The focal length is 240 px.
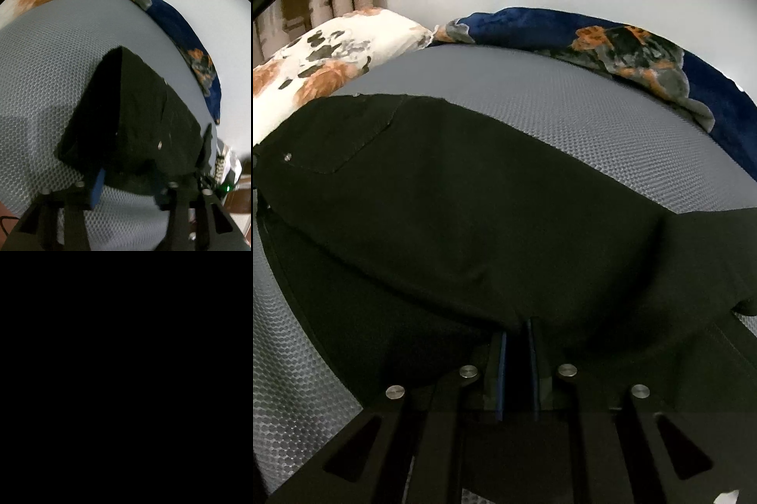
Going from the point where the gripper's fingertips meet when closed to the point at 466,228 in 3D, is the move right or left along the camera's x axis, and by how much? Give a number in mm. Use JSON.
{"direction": "left", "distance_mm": 29}

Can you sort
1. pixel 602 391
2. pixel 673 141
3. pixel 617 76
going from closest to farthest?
pixel 602 391, pixel 673 141, pixel 617 76

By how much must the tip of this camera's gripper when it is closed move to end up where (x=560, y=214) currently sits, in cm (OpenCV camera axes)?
(2.5, -6.5, 0.9)

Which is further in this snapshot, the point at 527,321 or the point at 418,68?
the point at 418,68

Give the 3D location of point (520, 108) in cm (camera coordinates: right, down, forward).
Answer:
(1.6, -16.2, 23.6)

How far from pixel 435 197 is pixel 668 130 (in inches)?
12.32

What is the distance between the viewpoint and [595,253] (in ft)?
0.414

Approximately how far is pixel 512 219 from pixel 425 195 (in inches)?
2.25

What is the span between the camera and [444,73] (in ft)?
1.005

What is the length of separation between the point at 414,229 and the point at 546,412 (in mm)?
112

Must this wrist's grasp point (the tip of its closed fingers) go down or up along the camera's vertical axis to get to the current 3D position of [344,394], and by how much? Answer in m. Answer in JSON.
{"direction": "down", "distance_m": 0.042}

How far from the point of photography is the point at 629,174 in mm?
189

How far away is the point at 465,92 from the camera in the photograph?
26.0cm

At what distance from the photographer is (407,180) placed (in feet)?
0.484

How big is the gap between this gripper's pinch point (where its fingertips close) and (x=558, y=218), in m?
0.067

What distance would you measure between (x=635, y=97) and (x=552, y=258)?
355mm

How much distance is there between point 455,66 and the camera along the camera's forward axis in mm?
326

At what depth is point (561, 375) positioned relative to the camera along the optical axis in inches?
2.80

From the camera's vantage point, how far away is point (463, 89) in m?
0.266

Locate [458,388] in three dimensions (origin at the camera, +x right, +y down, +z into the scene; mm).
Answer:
(-15, 43, 66)

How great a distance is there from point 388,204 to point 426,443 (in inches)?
5.28

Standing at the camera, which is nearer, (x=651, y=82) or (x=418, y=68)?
(x=651, y=82)

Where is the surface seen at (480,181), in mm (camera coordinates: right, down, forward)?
(-16, -45, 148)

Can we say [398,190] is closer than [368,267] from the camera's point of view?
No

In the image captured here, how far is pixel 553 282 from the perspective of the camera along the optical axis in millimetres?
119

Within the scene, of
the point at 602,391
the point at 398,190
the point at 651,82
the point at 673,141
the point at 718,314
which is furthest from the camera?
the point at 651,82

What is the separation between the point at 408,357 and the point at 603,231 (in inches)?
4.91
